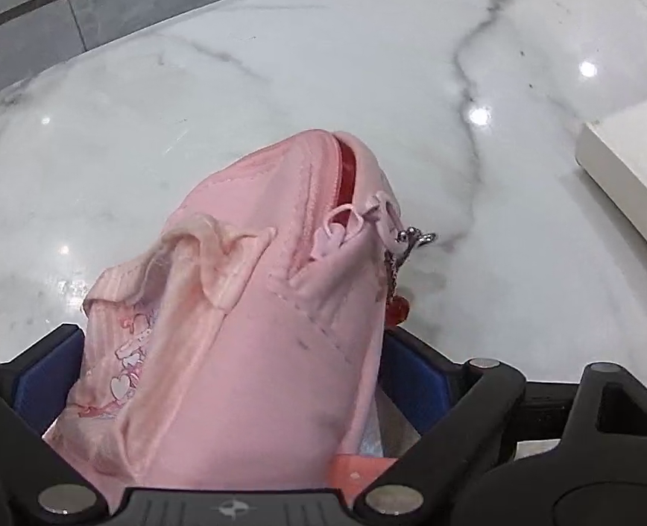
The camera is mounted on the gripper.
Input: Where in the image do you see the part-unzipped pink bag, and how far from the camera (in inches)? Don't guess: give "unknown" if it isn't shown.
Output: (232, 325), 4.0 inches
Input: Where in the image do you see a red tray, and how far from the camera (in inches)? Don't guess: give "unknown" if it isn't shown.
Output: unknown
